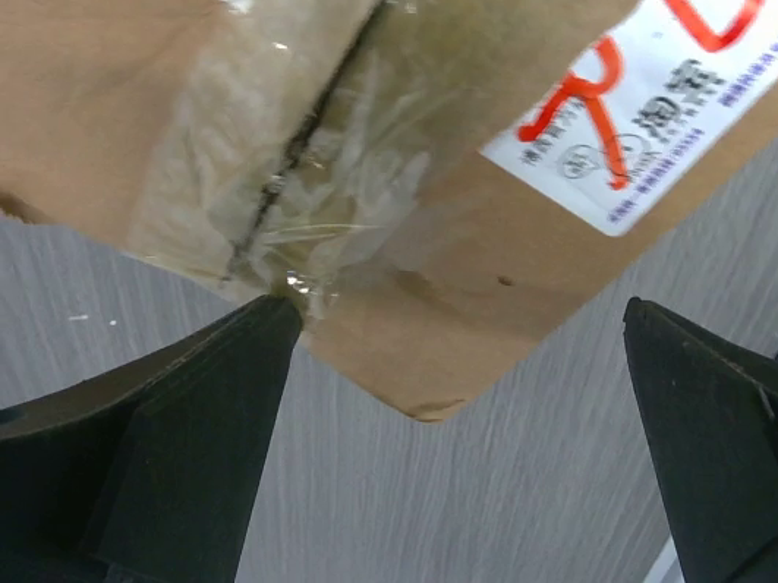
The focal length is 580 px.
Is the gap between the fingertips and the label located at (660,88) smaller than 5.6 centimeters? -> no
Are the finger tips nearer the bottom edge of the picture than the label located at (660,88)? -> yes
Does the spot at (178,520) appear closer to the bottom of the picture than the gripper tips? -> yes
